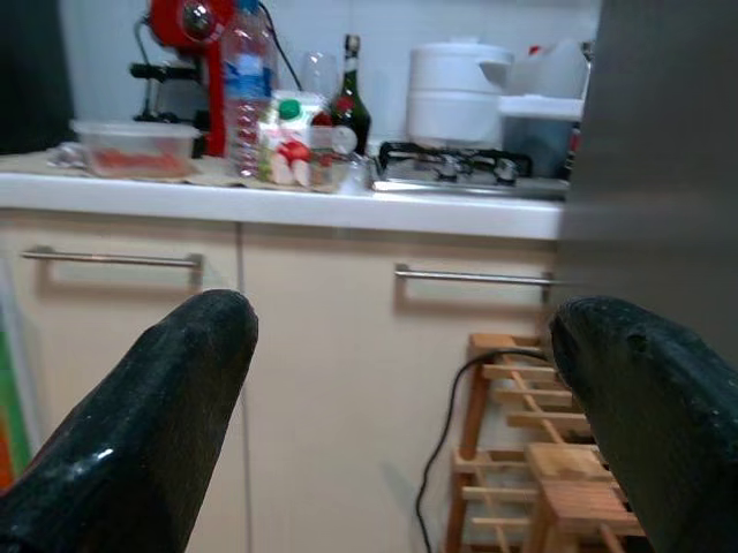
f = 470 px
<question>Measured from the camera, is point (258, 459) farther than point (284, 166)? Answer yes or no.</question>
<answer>Yes.</answer>
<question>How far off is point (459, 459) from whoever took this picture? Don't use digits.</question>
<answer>Sixty-three centimetres.</answer>
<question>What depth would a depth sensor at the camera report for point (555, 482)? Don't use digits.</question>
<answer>Thirty-six centimetres.</answer>
